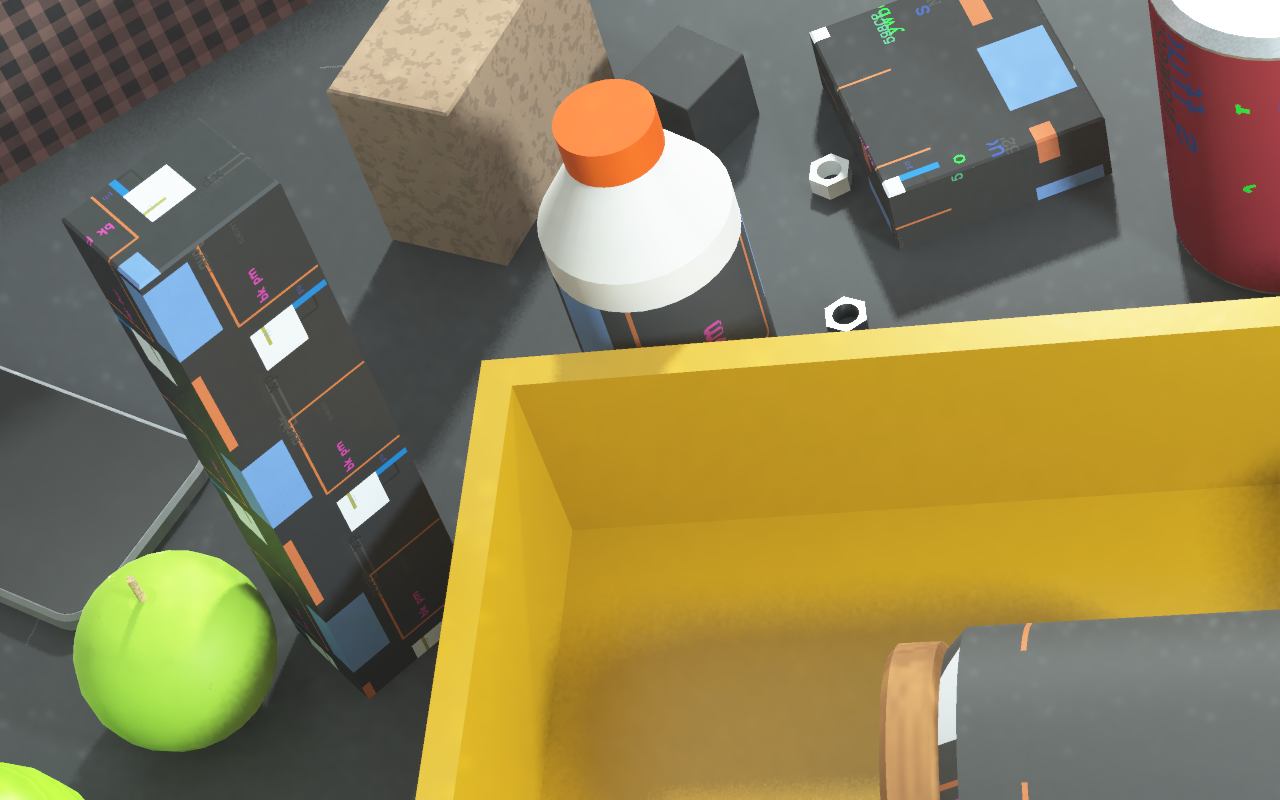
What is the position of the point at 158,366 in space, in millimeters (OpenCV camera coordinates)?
(-128, -9, 741)

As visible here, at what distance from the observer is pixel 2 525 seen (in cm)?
90.1

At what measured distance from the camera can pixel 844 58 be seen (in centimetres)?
92.0

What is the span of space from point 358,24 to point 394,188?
12.4cm

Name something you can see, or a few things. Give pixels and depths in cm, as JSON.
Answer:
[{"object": "nut", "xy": [827, 169], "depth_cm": 92.3}]

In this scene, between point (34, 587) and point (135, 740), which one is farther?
point (34, 587)

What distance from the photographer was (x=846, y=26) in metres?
0.929

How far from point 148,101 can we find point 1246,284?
414mm

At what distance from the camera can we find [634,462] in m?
0.823

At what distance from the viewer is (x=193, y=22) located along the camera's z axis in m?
1.118

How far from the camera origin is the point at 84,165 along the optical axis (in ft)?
3.321

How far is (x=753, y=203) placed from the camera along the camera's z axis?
926mm

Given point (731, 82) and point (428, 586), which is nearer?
point (428, 586)

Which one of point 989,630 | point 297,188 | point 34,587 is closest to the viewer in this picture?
point 989,630

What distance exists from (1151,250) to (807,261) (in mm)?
110

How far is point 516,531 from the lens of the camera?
0.793 metres

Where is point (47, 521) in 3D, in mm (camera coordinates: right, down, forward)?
(-191, 39, 898)

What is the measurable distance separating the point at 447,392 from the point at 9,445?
5.85 inches
